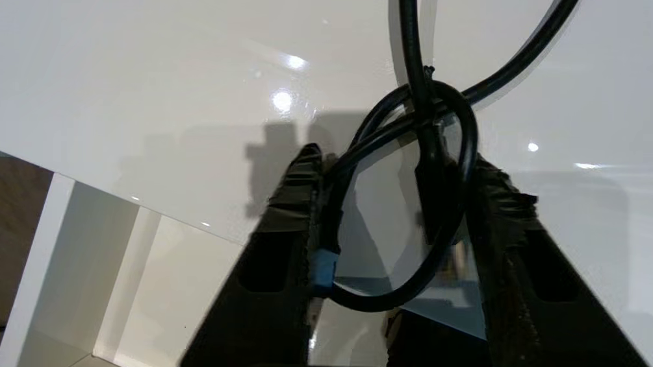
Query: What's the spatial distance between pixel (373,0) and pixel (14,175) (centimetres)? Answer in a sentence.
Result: A straight line from pixel (373,0) to pixel (14,175) would be 68.7 centimetres long.
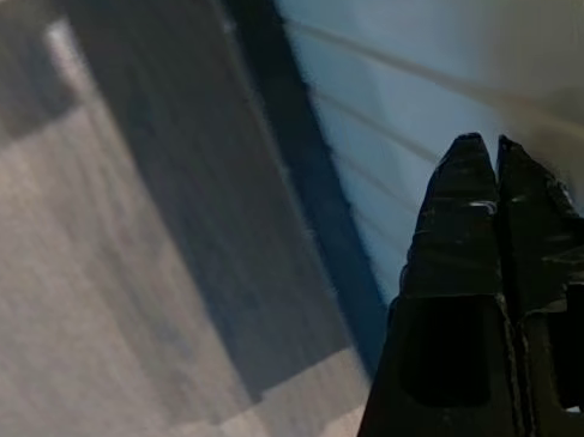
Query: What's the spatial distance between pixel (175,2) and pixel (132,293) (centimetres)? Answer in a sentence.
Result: A straight line from pixel (175,2) to pixel (132,293) would be 18.7 centimetres long.
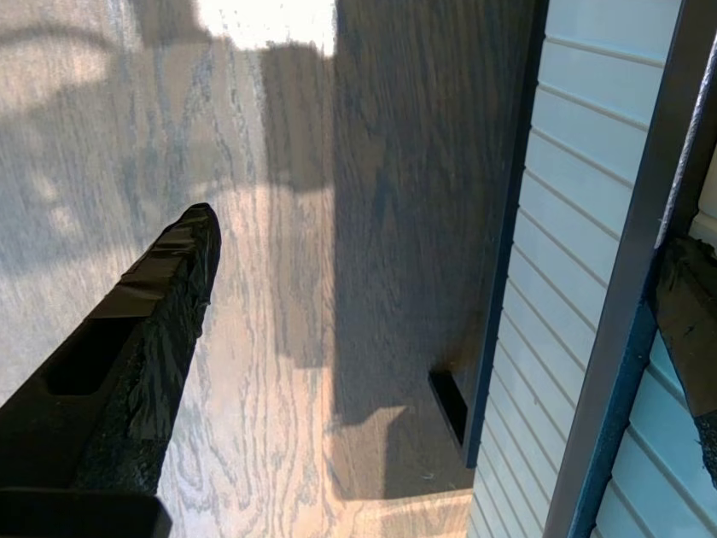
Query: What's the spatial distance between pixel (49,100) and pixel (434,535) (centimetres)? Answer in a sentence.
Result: A straight line from pixel (49,100) to pixel (434,535) would be 52.7 centimetres long.
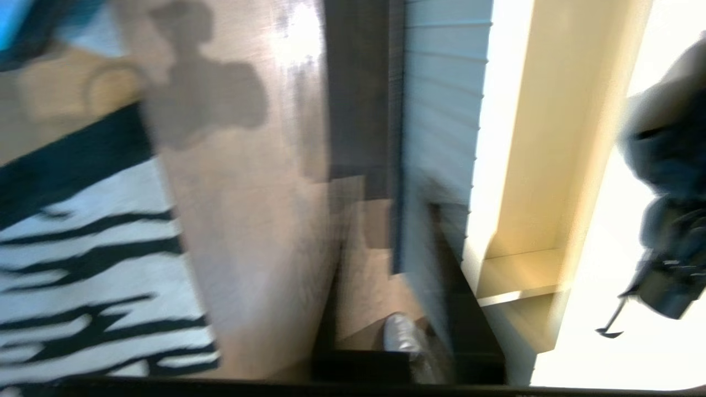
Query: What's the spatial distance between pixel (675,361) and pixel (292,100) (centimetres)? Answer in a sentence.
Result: A straight line from pixel (675,361) to pixel (292,100) would be 62.9 centimetres long.
